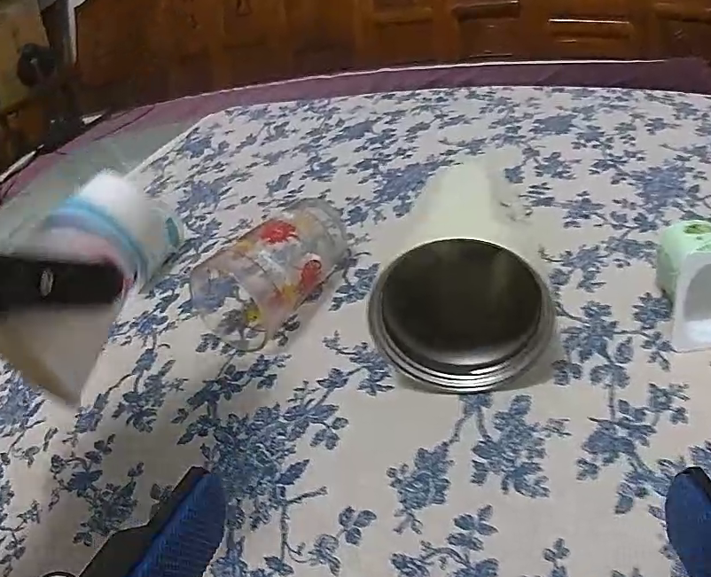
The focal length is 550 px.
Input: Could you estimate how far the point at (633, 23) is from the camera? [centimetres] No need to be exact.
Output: 106 cm or so.
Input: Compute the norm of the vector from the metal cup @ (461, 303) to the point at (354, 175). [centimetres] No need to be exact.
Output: That's roughly 28 cm.
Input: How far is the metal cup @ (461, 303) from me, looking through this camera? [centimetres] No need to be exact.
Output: The metal cup @ (461, 303) sits about 29 cm away.
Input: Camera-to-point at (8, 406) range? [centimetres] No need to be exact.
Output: It's 37 cm away.
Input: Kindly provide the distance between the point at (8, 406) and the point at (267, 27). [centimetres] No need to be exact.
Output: About 139 cm apart.
